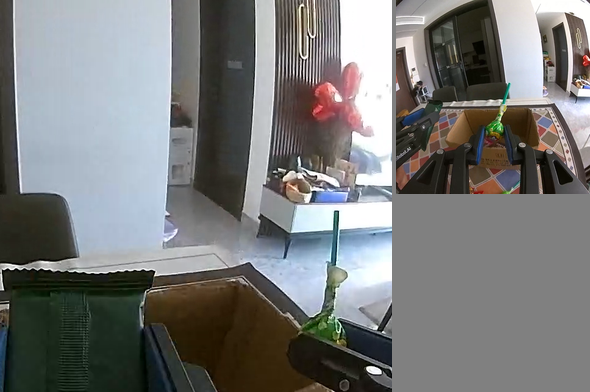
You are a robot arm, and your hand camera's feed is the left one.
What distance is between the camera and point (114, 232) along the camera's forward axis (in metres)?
1.523

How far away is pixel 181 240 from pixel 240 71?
154.1 cm

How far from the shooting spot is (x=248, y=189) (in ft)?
9.749

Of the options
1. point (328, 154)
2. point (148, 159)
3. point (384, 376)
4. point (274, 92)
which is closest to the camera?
point (384, 376)

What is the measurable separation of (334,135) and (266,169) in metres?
0.630

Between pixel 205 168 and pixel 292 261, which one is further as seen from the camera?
pixel 205 168

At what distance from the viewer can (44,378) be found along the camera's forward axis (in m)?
0.096

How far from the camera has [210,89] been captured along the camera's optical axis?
3.550 metres

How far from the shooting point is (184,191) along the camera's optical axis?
12.115 ft

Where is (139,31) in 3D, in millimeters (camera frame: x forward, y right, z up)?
(1335, -176, 628)

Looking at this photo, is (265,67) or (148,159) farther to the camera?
(265,67)

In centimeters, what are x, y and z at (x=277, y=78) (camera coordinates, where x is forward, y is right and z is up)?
(253.5, 61.1, 81.7)

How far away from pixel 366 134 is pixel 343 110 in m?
0.233

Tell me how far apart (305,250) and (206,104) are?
5.534 feet

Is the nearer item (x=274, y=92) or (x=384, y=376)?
(x=384, y=376)

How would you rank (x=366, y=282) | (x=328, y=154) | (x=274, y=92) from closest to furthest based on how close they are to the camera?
(x=366, y=282) → (x=274, y=92) → (x=328, y=154)

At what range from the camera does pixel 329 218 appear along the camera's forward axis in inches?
100.00

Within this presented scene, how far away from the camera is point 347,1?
102.25 inches

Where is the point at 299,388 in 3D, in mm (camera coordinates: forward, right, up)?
(283, 98, -154)

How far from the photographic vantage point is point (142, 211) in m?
1.556

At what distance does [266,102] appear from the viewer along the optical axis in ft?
8.760

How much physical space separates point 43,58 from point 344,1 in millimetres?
2517

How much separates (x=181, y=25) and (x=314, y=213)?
2.390 m
